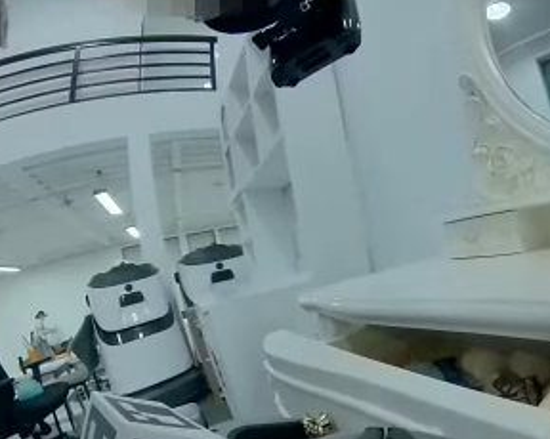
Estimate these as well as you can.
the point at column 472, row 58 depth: 54 cm
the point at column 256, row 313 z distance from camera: 88 cm
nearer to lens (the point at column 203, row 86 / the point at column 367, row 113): the point at column 367, row 113
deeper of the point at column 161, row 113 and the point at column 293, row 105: the point at column 161, row 113
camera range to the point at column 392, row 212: 88 cm
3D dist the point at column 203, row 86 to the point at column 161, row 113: 65 cm
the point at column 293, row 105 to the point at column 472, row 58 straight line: 62 cm
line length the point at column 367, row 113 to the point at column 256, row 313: 75 cm
